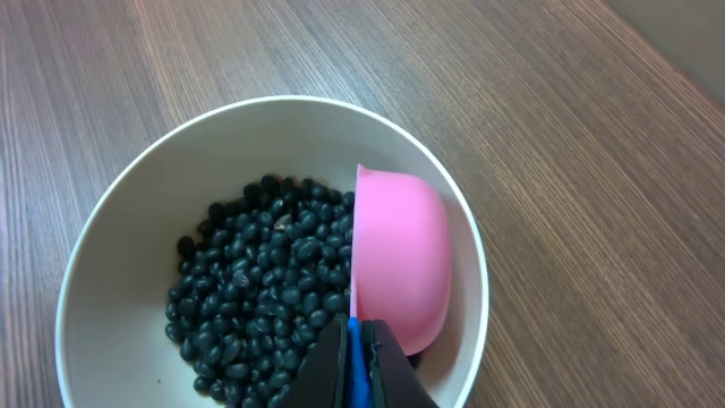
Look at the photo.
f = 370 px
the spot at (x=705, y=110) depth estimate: 27.1cm
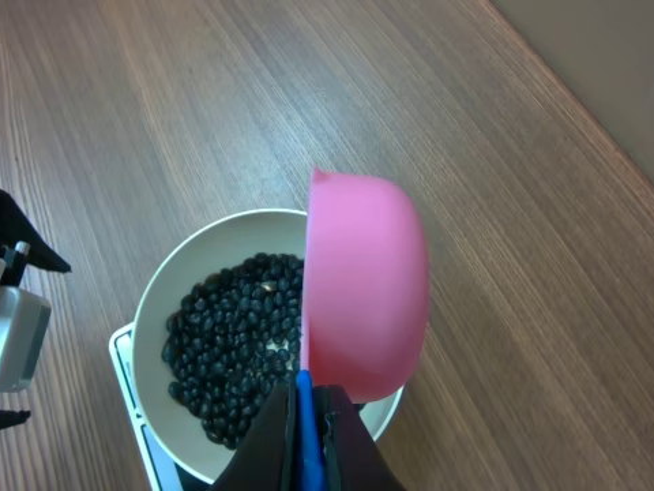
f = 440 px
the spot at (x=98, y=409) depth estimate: 35.1cm
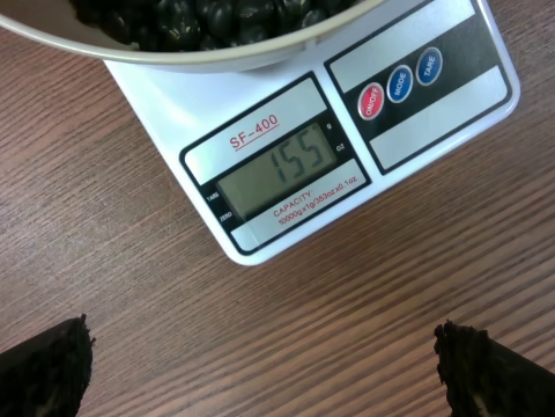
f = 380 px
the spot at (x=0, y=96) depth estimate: 17.9cm
